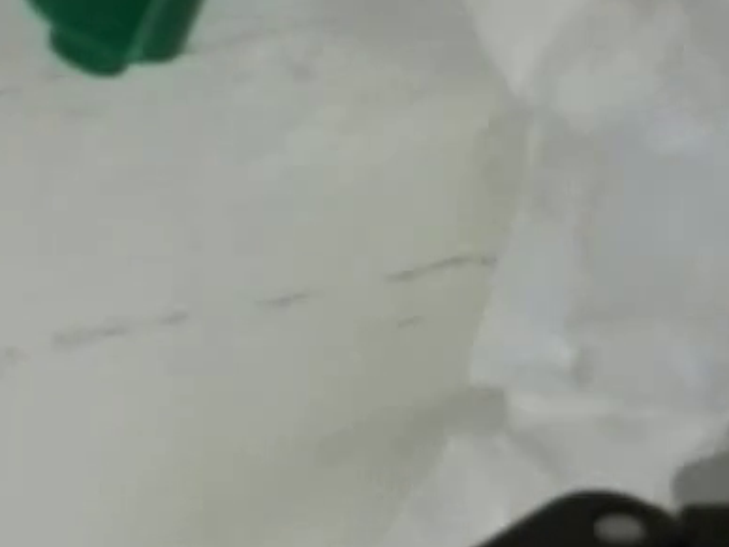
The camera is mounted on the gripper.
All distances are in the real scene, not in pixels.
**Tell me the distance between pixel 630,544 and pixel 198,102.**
~8.5 centimetres

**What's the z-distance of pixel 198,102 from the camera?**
~17.5 centimetres

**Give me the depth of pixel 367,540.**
~22.0 centimetres

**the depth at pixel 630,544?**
~11.6 centimetres

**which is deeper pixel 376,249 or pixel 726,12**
pixel 376,249

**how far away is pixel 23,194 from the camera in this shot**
~18.1 centimetres

